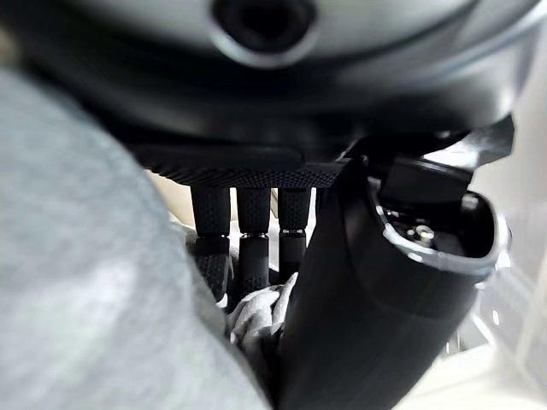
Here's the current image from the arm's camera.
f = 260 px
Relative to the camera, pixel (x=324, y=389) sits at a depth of 8 centimeters.
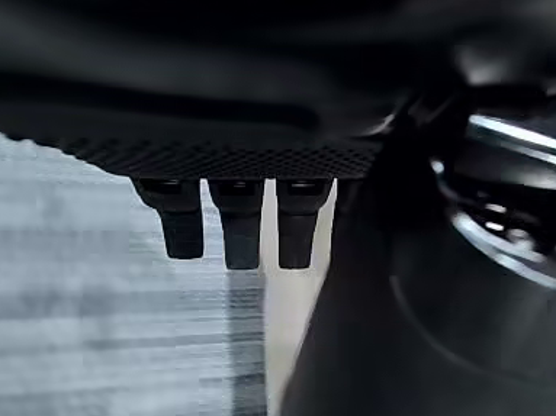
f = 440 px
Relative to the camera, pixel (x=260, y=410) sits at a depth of 60 centimeters.
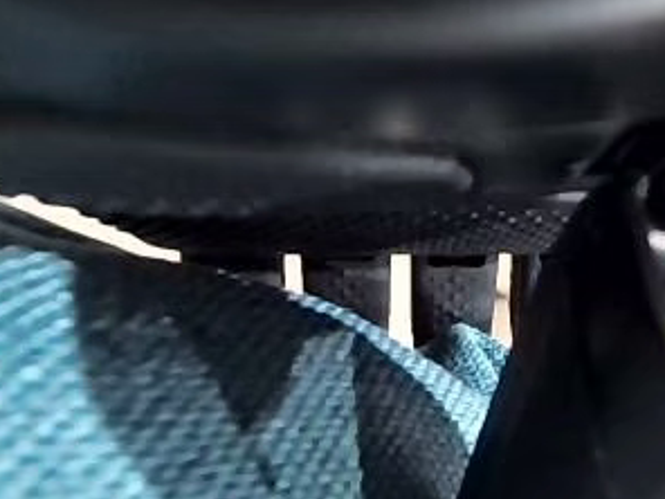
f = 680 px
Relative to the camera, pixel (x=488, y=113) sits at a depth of 6 centimeters.
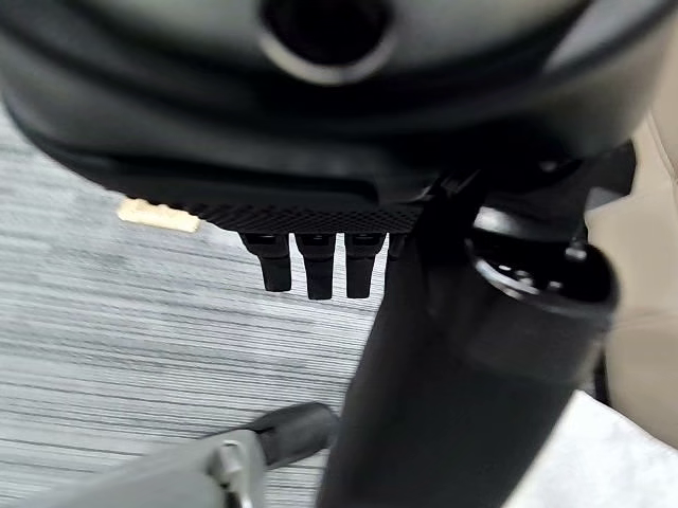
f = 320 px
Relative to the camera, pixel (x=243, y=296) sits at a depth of 57 centimeters.
